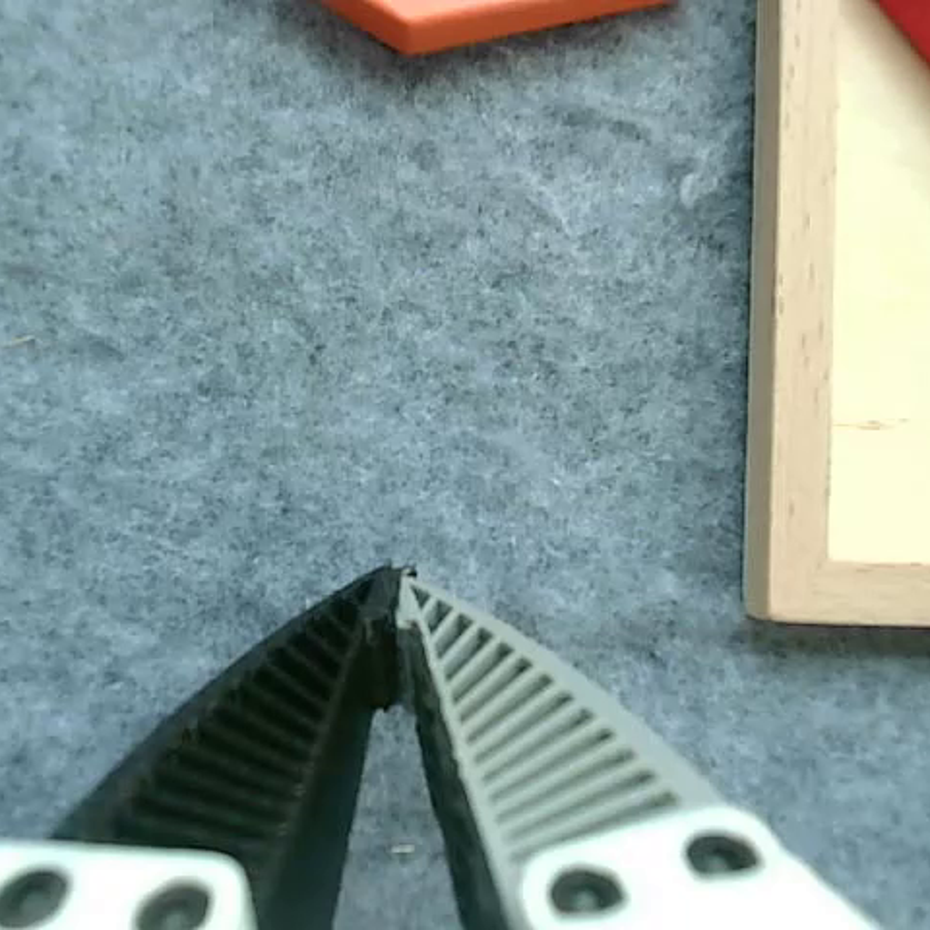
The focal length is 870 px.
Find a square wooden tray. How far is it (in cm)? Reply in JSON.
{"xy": [907, 436], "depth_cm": 13.7}
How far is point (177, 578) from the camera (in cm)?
12.7
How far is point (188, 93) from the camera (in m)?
0.131
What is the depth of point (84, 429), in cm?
12.7
